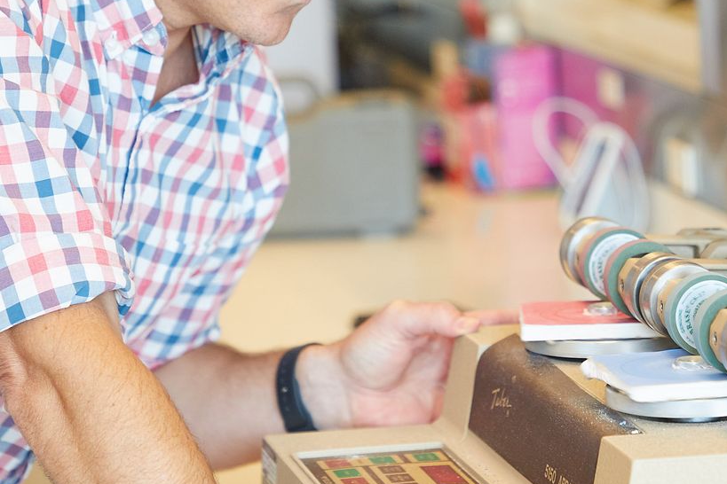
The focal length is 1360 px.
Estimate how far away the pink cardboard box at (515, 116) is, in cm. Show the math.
Edges: (524, 44), (529, 189)
Real size: about 32.9 cm
Size in pixels = sqrt((529 - 524)^2 + (189 - 44)^2) = 145 px
Distance = focal length * real size / size in pixels = 1360 * 32.9 / 145 = 308.6 cm
